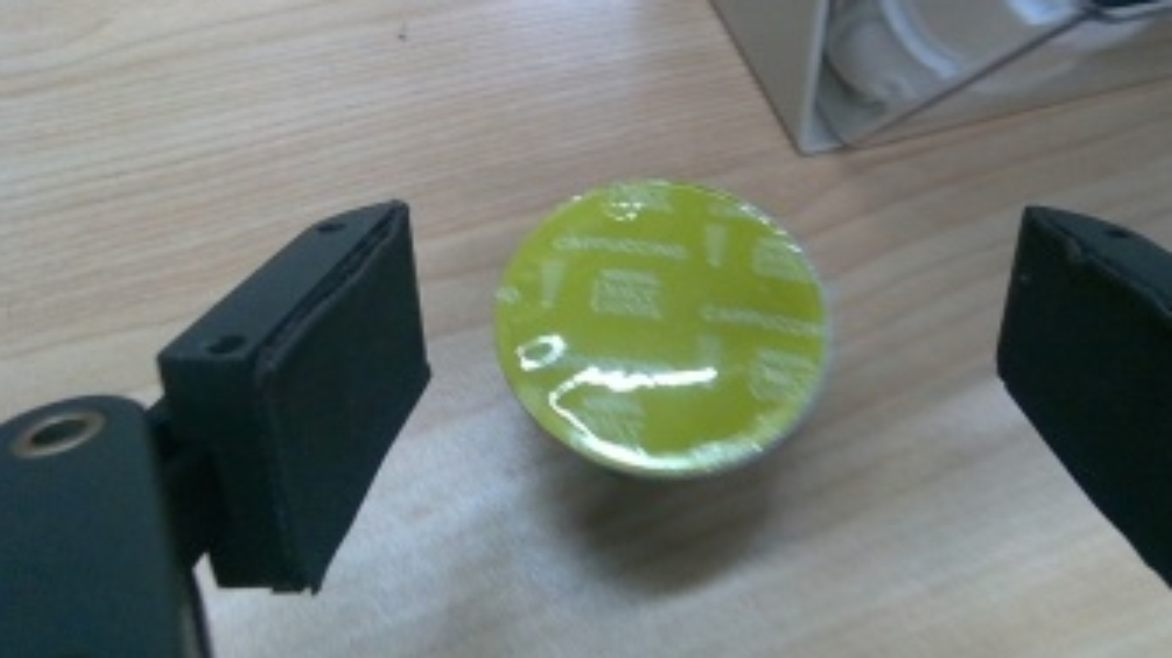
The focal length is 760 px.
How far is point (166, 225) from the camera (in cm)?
16.5
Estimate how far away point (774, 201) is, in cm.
18.0
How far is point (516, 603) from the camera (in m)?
0.13
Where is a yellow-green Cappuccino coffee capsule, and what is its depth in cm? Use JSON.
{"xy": [662, 320], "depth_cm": 12.0}
